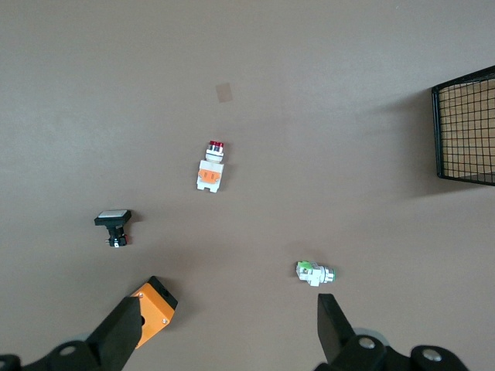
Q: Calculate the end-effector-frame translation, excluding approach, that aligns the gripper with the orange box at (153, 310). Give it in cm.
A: 14.5 to the left, 15.9 down
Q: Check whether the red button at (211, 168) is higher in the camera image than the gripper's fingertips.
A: yes
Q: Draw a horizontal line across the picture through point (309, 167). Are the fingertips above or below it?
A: below
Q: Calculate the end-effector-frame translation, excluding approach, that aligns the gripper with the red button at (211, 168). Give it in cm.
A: 5.2 to the left, 6.7 up
